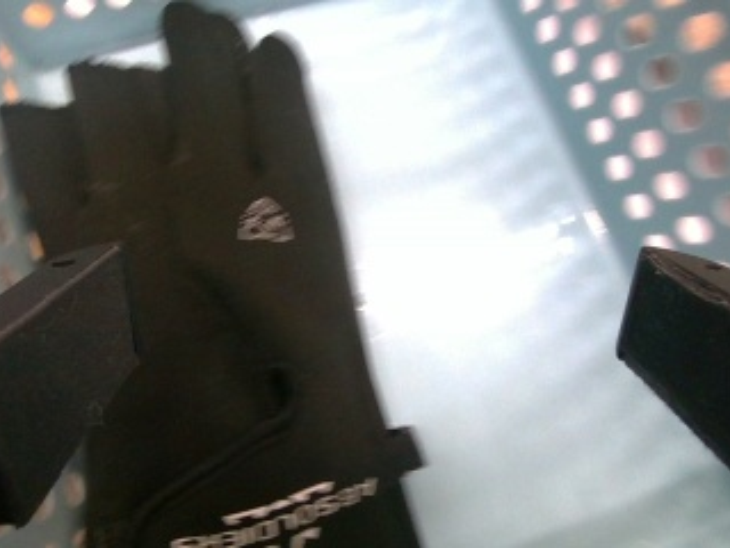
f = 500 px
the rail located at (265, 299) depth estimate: rail not visible
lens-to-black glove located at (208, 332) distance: 12.9 centimetres
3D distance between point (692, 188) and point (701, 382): 9.7 centimetres
